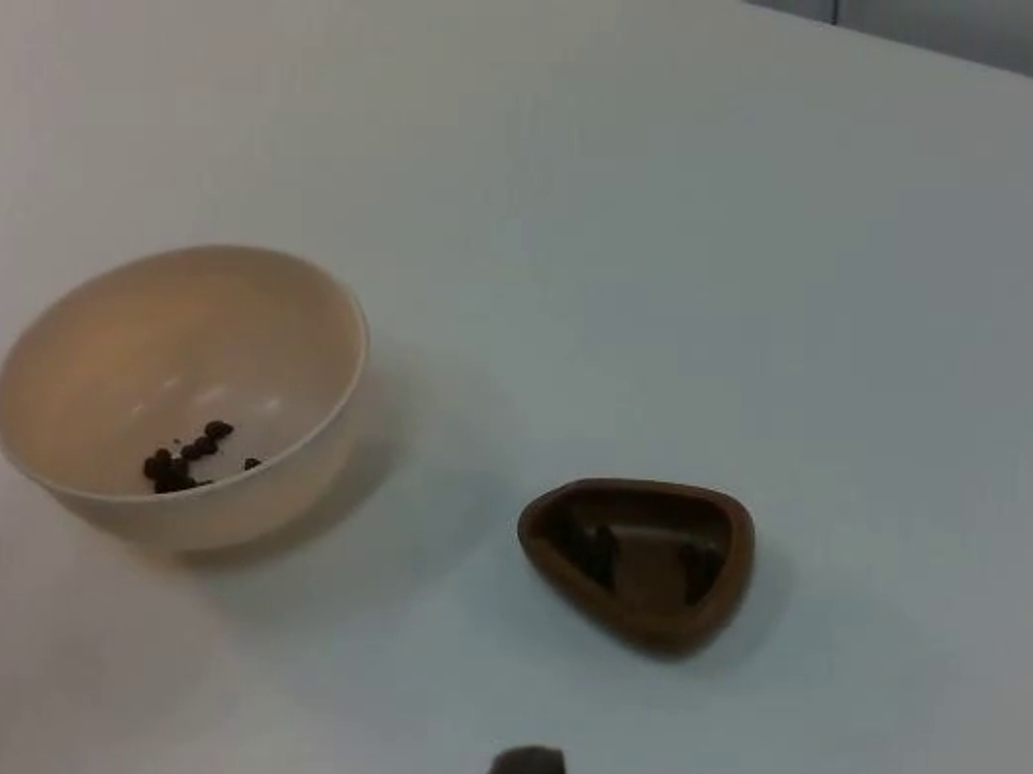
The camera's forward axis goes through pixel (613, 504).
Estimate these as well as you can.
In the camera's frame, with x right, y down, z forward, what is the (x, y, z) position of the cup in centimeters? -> (1.1, 4.4, 43.9)
